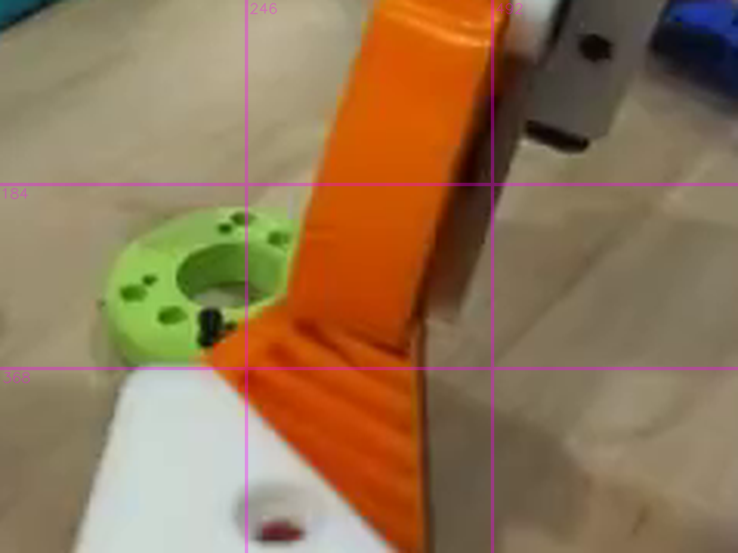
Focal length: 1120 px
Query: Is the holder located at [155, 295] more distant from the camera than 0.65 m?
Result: No.
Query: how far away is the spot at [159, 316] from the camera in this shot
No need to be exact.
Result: 0.40 m.
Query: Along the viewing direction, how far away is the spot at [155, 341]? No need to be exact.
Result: 0.39 m.
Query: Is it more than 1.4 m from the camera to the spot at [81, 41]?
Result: No.
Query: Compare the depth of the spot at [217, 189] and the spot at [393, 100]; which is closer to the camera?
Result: The spot at [393, 100].
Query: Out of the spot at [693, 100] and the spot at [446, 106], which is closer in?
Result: The spot at [446, 106].
